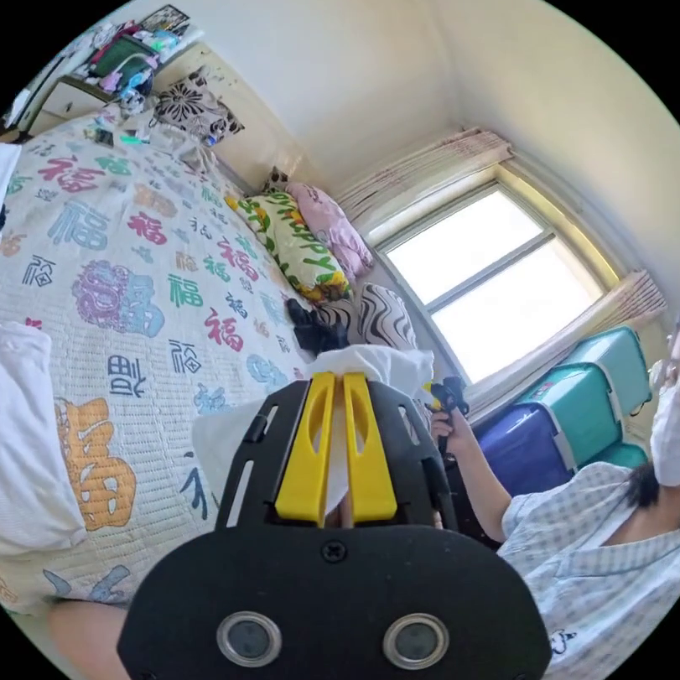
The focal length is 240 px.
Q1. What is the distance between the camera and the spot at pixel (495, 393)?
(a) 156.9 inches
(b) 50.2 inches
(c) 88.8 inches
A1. b

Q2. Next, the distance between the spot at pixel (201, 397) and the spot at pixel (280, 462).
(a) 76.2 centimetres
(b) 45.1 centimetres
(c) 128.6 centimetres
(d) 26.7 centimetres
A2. b

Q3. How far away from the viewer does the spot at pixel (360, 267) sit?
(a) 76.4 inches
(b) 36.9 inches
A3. a

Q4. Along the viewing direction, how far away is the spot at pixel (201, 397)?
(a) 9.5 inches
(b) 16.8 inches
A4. b

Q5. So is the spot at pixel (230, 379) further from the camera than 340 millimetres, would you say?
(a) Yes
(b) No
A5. a

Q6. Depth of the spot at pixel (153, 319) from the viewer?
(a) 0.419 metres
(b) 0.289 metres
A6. a

